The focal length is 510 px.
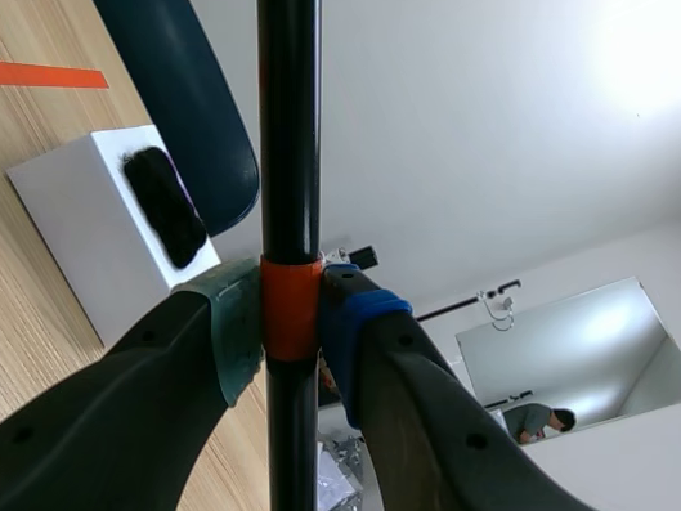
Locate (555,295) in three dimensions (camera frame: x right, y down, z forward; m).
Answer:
(1.093, 0.203, 2.553)

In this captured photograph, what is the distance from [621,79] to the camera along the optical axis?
1726mm

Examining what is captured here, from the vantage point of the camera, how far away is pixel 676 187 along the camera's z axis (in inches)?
89.07

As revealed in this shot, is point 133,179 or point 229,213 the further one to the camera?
point 229,213

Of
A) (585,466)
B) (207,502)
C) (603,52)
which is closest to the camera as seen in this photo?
(207,502)

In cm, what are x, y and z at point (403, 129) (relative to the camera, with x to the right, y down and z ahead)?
(21.6, -43.3, 174.1)

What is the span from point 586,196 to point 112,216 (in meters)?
2.21

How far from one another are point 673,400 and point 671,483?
0.38m

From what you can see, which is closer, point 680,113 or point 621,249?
point 680,113

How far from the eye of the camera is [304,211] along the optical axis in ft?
0.34

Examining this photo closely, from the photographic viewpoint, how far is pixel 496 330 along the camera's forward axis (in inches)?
101.79

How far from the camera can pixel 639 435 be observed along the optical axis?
91.45 inches

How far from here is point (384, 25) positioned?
1.45m

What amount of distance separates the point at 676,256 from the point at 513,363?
95.9cm

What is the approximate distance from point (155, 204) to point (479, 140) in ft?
5.32

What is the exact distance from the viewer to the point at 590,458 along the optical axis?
7.701 ft

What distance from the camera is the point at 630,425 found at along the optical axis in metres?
2.34

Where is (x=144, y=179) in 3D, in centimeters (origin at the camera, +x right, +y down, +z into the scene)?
(-15.4, -6.0, 39.7)

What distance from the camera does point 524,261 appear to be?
251.0cm

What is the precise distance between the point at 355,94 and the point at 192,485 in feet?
4.51

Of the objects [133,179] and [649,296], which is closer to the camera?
[133,179]

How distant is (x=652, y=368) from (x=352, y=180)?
1779 mm

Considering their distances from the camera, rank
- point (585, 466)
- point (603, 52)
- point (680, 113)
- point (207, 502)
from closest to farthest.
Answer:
point (207, 502), point (603, 52), point (680, 113), point (585, 466)
